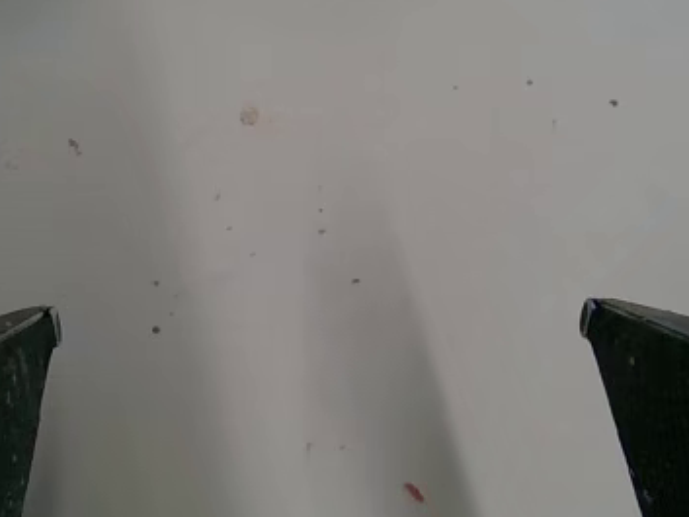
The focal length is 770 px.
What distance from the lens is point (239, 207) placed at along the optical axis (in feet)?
0.57

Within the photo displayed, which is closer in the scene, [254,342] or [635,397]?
[635,397]

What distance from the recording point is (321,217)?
17.5 centimetres

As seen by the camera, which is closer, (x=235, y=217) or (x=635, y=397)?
(x=635, y=397)

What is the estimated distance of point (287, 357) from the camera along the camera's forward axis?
16.1 centimetres

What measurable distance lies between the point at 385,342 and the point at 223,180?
5.3 centimetres

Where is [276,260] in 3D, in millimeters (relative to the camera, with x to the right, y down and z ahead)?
(-15, 0, 170)

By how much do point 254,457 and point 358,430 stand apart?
0.071ft

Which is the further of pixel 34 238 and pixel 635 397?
pixel 34 238

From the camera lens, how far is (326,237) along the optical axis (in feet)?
0.57

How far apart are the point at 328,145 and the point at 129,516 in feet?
0.31

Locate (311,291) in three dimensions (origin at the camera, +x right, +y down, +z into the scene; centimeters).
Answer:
(-0.7, 0.7, 16.8)

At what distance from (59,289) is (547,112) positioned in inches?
4.83

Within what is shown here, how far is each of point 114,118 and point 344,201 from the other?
0.06 metres

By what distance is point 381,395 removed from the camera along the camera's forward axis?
0.525ft

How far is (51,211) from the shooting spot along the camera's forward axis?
16.9 cm

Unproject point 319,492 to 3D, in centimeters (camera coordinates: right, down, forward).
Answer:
(-0.5, 4.7, 15.1)

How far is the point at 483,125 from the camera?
0.19 metres

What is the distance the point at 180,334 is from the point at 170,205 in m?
0.03

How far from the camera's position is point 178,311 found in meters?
0.16

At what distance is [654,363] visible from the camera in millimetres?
89
